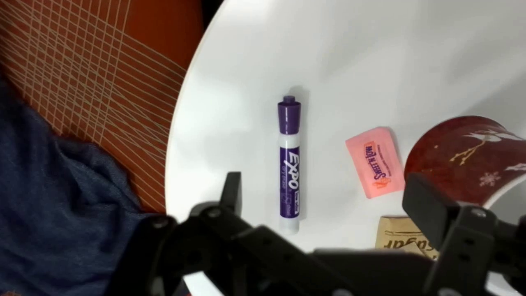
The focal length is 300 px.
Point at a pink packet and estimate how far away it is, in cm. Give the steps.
Pixel: (370, 146)
Edge pixels: (356, 170), (397, 156)
Size in the image = sqrt((397 - 356)^2 + (170 - 156)^2) = 43 px
Actual size: about 3.5 cm
Distance from the camera = focal length * actual size / size in the image = 300 * 3.5 / 43 = 24.4 cm
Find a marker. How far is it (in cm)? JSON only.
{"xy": [289, 107], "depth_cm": 22.3}
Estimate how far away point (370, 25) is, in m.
0.215
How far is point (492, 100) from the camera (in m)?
0.235
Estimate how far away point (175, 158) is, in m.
0.251
